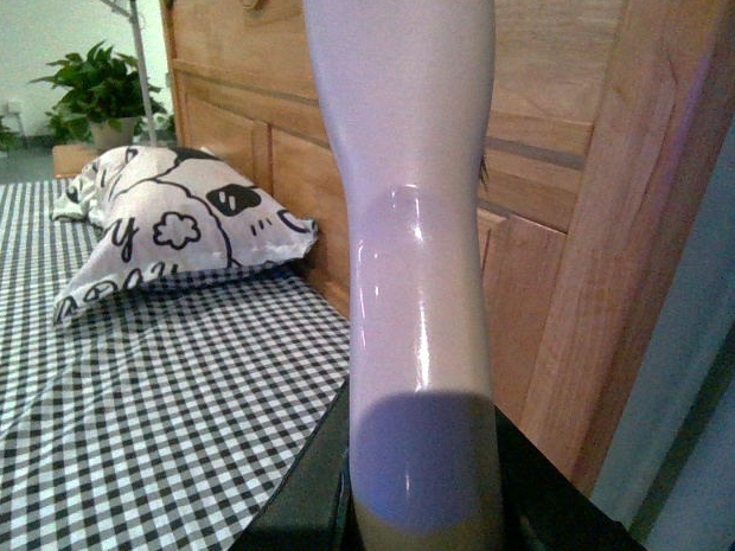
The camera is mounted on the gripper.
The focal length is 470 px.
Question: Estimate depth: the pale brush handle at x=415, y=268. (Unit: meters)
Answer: Maybe 0.077 m.

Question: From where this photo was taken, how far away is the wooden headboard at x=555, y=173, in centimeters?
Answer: 38.2 cm or so.

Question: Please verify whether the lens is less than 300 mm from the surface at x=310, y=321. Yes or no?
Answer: No.

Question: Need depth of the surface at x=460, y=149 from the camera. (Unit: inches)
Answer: About 3.5 in.

